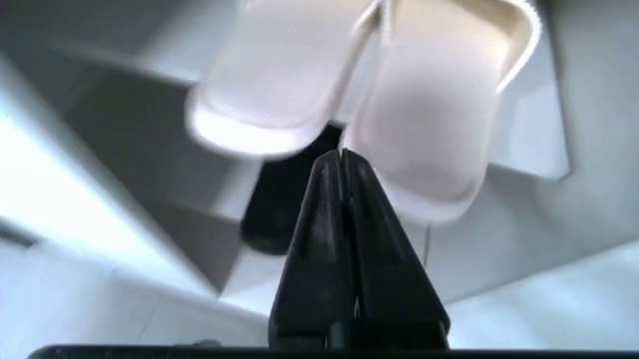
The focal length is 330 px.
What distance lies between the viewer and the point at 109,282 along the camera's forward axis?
683mm

